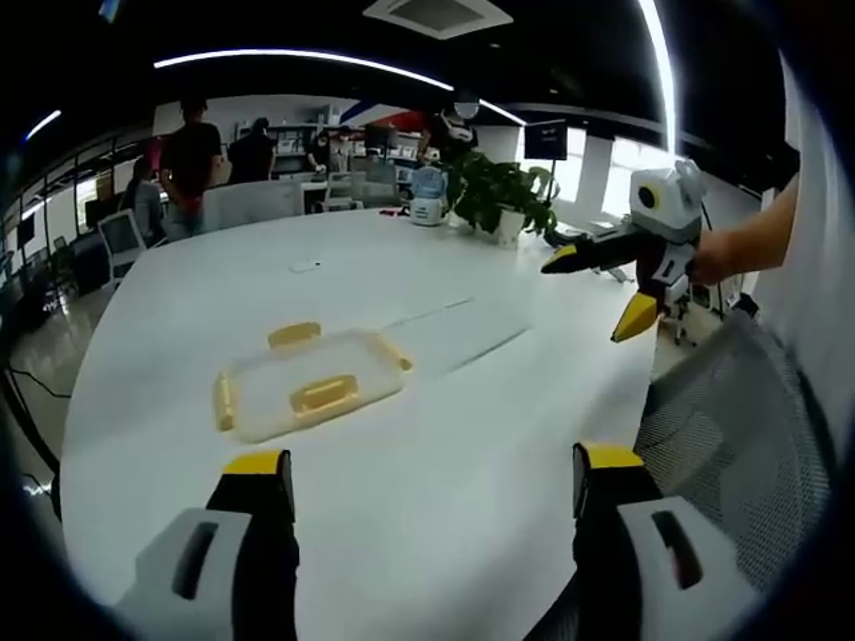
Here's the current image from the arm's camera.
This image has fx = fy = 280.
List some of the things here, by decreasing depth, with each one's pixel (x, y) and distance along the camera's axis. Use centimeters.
white office chair: [339, 192], 255.4 cm
black monitor: [548, 140], 182.5 cm
small white object: [425, 211], 92.2 cm
white office chair: [242, 203], 84.6 cm
small white object: [510, 225], 76.9 cm
green potted plant: [497, 199], 75.3 cm
small white object: [302, 266], 51.5 cm
clear plastic container: [306, 379], 25.8 cm

